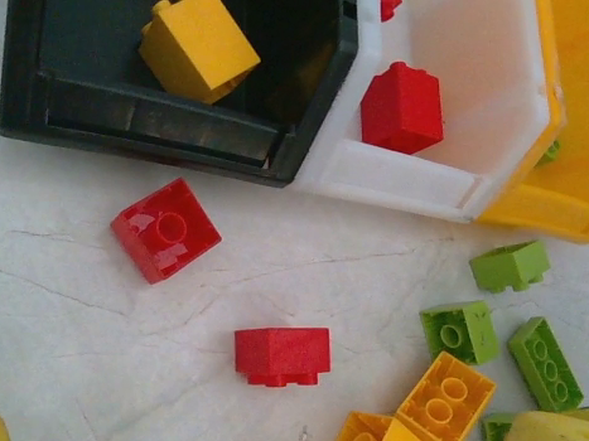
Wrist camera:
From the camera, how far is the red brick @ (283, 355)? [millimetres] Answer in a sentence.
The red brick @ (283, 355) has a depth from the camera of 203 millimetres.
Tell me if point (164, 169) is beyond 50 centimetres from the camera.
no
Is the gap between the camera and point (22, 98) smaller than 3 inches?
no
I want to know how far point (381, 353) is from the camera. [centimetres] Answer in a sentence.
Seen from the camera, point (381, 353) lies at a depth of 27.1 centimetres.
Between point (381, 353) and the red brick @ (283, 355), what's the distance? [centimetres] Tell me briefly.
Straight-line distance, point (381, 353) to the red brick @ (283, 355): 8.7 centimetres.
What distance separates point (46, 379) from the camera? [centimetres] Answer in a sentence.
The estimated depth of point (46, 379) from the camera is 17.9 centimetres.
